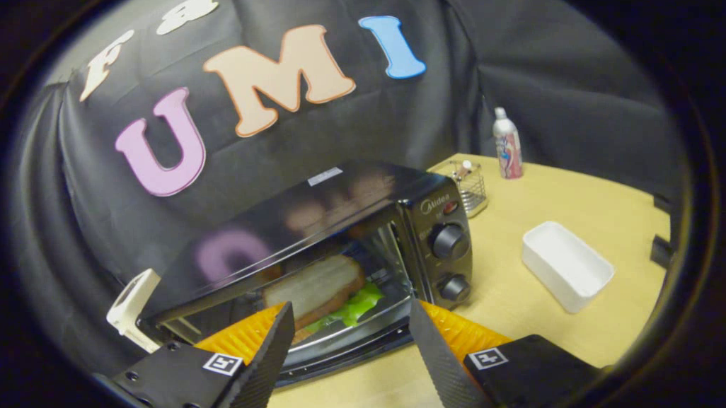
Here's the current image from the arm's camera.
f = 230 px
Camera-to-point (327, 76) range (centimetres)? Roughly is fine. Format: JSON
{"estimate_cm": 56}

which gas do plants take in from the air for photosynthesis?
carbon dioxide

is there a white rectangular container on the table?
yes, on the right side

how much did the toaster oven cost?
can't tell from the photo

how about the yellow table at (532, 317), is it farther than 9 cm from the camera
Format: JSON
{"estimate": true}

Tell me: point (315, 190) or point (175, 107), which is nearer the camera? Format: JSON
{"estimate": "point (315, 190)"}

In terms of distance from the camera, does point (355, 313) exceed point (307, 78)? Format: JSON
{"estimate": false}

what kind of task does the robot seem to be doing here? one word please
cooking

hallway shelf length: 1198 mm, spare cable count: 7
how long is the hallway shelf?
the hallway shelf is 1198 mm long.

